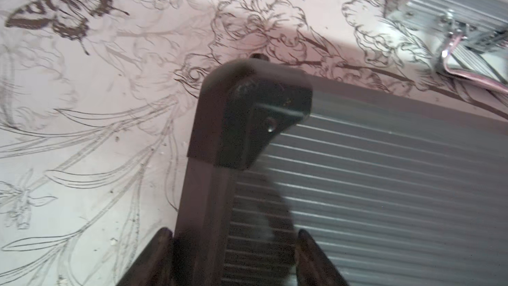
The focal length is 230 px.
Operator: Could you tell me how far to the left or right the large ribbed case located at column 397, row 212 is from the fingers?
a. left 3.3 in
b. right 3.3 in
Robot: b
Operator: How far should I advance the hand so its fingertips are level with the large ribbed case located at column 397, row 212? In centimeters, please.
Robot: 2.0 cm
